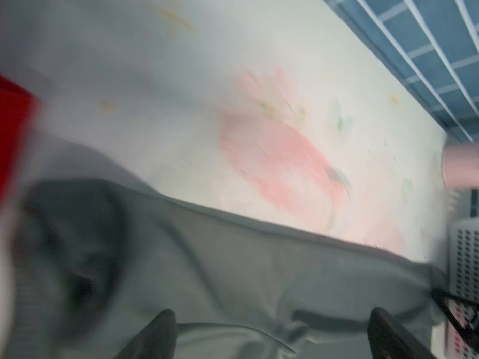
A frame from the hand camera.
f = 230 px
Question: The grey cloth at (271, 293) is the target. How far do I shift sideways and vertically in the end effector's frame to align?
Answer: 0.1 inches to the right, 3.5 inches down

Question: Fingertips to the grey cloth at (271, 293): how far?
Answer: roughly 4.9 inches

